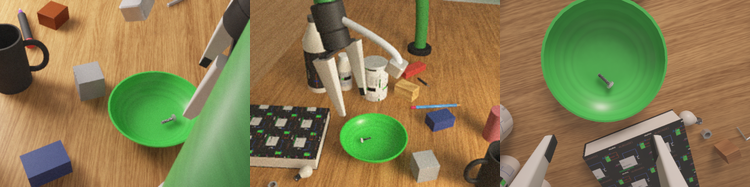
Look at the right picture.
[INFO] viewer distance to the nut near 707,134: 27.2cm
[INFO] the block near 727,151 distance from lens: 26.5cm
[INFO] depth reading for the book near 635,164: 23.1cm
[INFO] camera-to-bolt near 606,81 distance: 19.4cm
